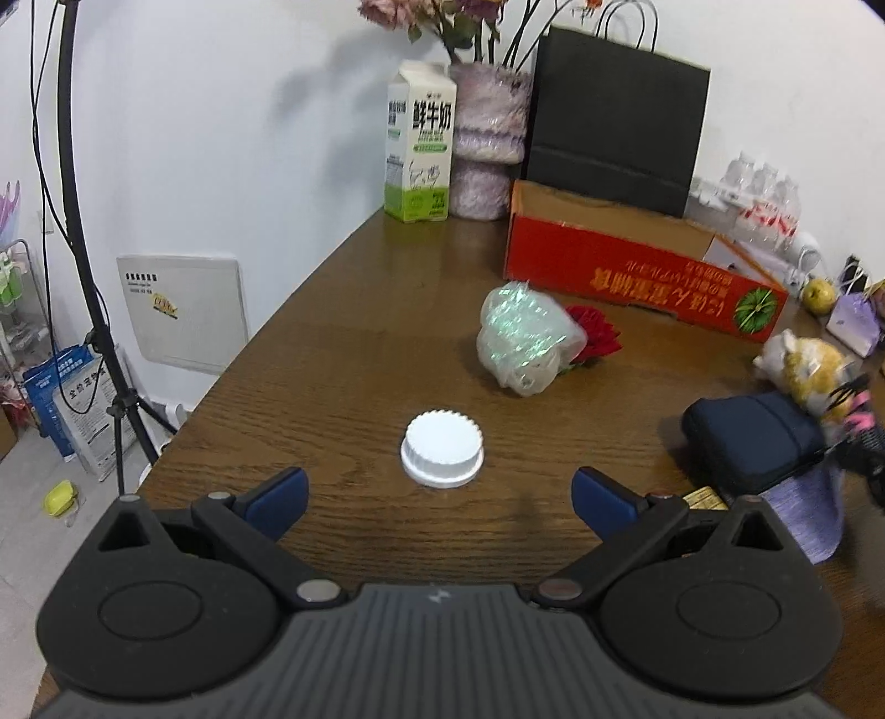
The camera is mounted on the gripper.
If only the right half of the picture were kept, would the red flower at (603, 343) be cropped out?
[A] yes [B] no
Answer: B
After a pan to centre the red flower at (603, 343) that stops halfway, on which side of centre does the red flower at (603, 343) remain, left or right?
[A] left [B] right
Answer: B
Which of the white ridged cap at (441, 453) or the milk carton at (419, 93) could be photographed in full against the smaller backdrop?
[A] the white ridged cap [B] the milk carton
Answer: A
If a grayscale depth render shows close things white and distant things black, which would be blacker, the red flower at (603, 343) or the white ridged cap at (441, 453)?
[A] the white ridged cap [B] the red flower
Answer: B
